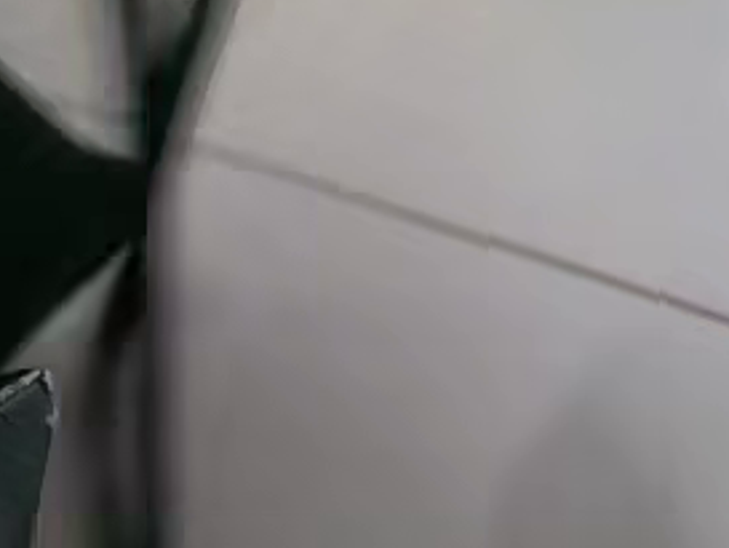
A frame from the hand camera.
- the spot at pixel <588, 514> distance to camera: 12 centimeters.
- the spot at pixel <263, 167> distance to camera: 16 centimeters.
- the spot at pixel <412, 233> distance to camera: 16 centimeters.
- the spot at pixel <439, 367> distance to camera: 14 centimeters.
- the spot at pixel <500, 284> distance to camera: 15 centimeters.
